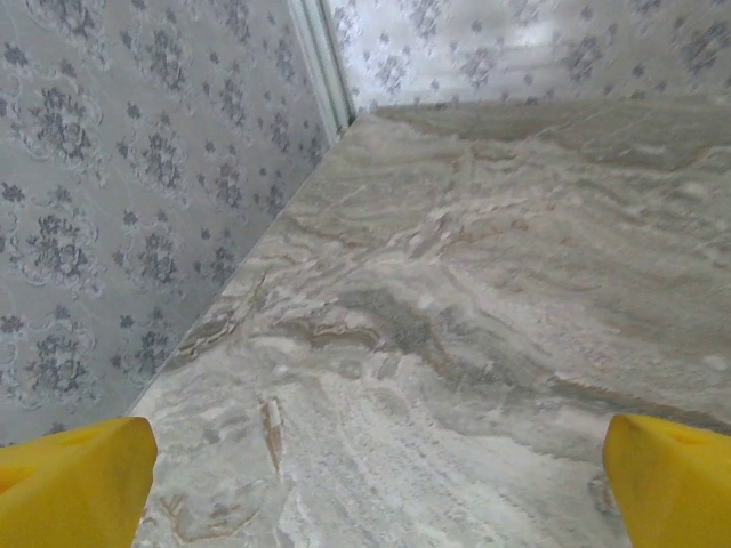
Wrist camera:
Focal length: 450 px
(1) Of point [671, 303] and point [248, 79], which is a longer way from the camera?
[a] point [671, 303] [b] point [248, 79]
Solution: b
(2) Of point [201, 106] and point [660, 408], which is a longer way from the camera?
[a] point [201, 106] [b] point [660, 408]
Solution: a
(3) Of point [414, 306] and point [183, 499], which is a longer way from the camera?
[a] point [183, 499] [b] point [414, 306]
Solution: b
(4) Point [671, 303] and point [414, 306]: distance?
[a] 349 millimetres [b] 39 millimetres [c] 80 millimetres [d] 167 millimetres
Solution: d
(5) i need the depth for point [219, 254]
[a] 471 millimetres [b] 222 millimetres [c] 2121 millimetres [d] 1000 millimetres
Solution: a
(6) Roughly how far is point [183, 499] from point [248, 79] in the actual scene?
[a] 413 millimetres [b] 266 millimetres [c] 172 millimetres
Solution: a
